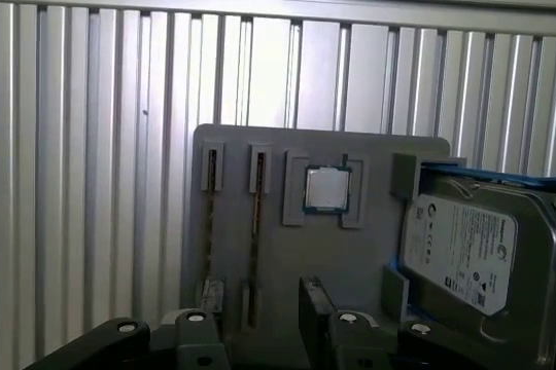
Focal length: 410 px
**Question:** How much jaw opening does the processor chip require? No need to be exact. Use a full sentence.
**Answer:** The span of the processor chip from edge to edge is 0.03 m.

**Question:** From the camera's point of view, is the ram or the hard drive farther away? Use a full sentence.
**Answer:** Checking the hard drive against the ram, the farther from the camera turns out to be the ram.

